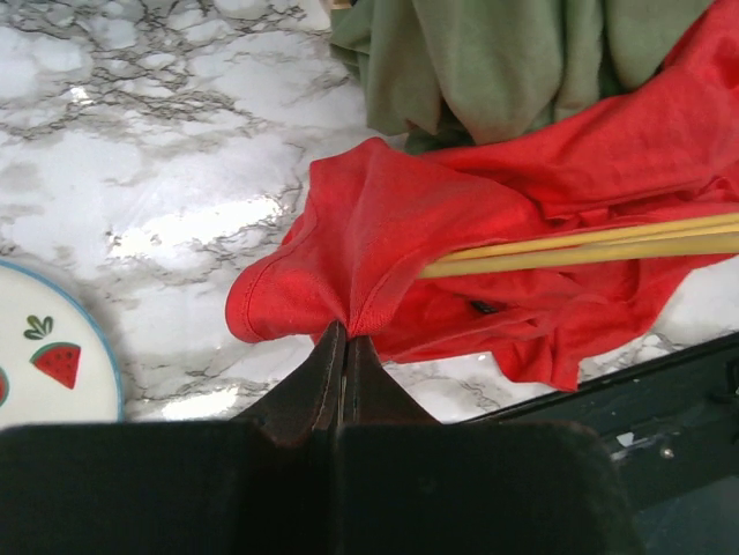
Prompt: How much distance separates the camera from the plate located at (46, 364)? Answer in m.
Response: 0.322

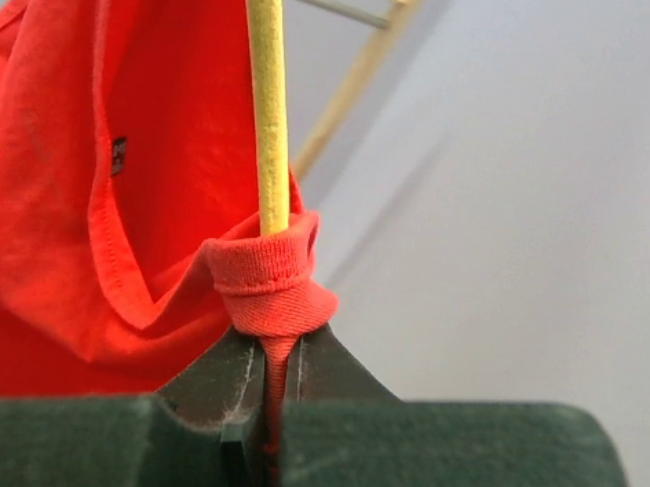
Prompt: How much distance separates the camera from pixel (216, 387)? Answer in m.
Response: 0.081

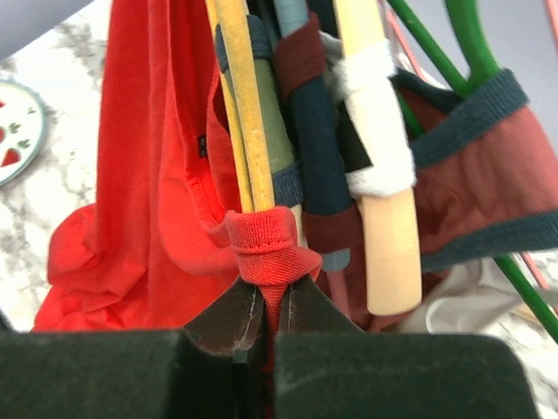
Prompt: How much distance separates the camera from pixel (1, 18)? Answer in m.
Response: 0.718

